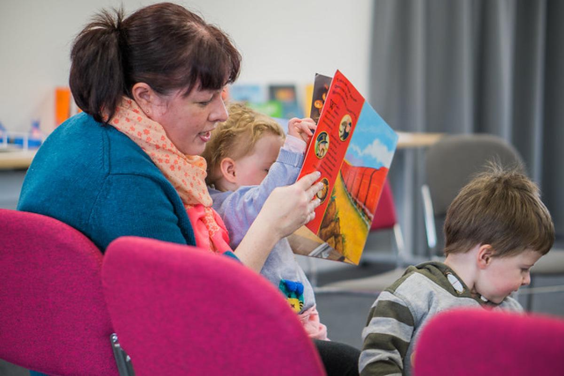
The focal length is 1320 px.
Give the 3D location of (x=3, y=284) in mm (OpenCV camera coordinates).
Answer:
(-478, 166, 2270)

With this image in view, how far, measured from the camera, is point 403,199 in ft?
28.6

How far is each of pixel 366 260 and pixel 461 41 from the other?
160 centimetres

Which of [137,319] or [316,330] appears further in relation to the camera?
[316,330]

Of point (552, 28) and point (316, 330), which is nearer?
point (316, 330)

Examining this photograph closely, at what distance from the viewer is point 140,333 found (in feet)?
5.61

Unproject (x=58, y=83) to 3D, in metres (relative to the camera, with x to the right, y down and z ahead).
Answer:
(-1.13, -0.53, 6.71)

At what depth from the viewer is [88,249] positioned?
208cm

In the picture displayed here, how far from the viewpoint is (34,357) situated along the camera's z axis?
2.30m

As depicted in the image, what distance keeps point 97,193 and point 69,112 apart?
444cm

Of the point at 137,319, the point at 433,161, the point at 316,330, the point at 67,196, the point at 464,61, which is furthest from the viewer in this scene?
the point at 464,61

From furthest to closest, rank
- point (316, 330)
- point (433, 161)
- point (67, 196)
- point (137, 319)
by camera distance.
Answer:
point (433, 161)
point (316, 330)
point (67, 196)
point (137, 319)

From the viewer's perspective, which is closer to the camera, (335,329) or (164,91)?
(164,91)

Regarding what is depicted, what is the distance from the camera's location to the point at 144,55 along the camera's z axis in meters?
2.44

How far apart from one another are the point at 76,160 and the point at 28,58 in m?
4.26

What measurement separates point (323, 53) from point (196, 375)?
7080 millimetres

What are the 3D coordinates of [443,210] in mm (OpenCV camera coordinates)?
(681, 95, 5590)

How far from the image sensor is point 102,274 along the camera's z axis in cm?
175

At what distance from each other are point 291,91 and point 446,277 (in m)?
5.53

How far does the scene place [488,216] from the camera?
2.57 m

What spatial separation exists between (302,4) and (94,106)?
610cm

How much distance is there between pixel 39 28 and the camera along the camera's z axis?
254 inches

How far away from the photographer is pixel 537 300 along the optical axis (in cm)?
727
